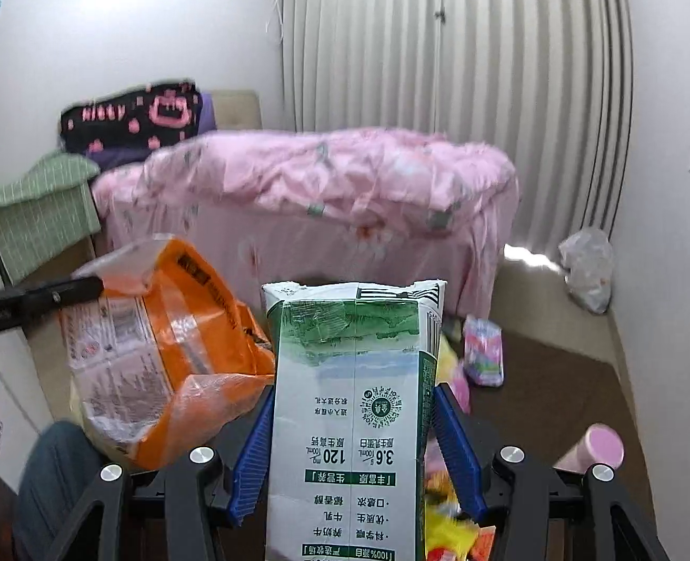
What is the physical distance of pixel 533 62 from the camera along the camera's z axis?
149.0 centimetres

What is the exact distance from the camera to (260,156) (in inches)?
28.51

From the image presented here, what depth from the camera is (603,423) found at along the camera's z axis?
287mm

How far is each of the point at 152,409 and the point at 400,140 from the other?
4.384 ft

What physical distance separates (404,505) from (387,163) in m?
0.549

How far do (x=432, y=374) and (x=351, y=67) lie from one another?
2.680 meters

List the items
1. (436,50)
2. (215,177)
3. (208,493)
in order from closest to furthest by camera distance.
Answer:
1. (208,493)
2. (215,177)
3. (436,50)

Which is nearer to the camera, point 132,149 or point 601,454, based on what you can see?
point 601,454

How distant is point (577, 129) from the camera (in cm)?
151.6

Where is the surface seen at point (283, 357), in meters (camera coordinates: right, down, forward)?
(-0.023, 0.028, 0.115)

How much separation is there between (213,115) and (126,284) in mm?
2285

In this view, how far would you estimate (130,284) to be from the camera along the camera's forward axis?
0.187 m

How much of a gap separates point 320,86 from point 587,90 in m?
2.008

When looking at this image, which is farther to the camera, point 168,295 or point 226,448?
point 168,295

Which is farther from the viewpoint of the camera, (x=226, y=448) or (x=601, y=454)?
(x=601, y=454)

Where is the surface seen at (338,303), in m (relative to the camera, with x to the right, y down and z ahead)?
(-0.003, 0.008, 0.123)

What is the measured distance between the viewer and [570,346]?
117.0 centimetres

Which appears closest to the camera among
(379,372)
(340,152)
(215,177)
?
(379,372)

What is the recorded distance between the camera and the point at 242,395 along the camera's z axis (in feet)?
0.544

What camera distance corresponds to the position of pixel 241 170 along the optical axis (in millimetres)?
675

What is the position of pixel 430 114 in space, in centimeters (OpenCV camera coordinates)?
(58.8, -119.5, 204.9)

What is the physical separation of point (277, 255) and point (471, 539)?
2.125ft

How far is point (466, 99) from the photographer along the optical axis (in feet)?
6.112
